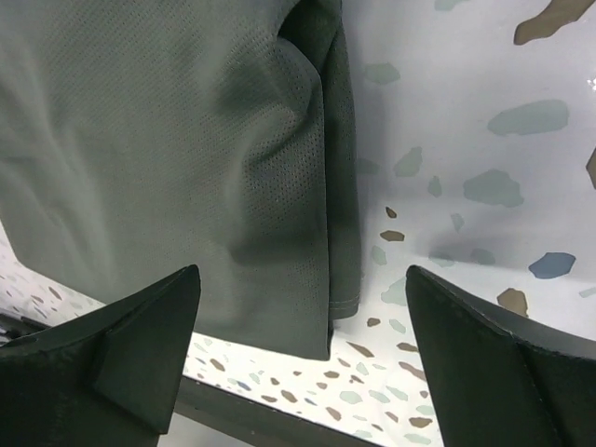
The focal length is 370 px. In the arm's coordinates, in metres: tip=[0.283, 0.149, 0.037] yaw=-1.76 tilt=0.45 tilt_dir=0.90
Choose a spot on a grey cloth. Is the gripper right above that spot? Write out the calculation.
Grey cloth: at (177, 132)
Going straight down, the gripper lands at: (312, 256)
Gap right in the picture ≈ -0.062 m
Gap up in the picture ≈ 0.045 m
Picture right, in the arm's axes = (cos(yaw), sin(yaw)) = (cos(-1.76), sin(-1.76)) = (-0.188, -0.982)
Picture up, in the arm's axes = (-sin(yaw), cos(yaw)) = (0.982, -0.188)
Move = gap right × picture right + gap up × picture up = -0.062 × (-0.188, -0.982) + 0.045 × (0.982, -0.188) = (0.056, 0.052) m
Goal = tip + move = (0.283, 0.149) + (0.056, 0.052) = (0.339, 0.201) m
Distance to move = √(0.056² + 0.052²) = 0.076 m
Lined up (within 0.02 m)? 0.076 ≥ 0.02, so no
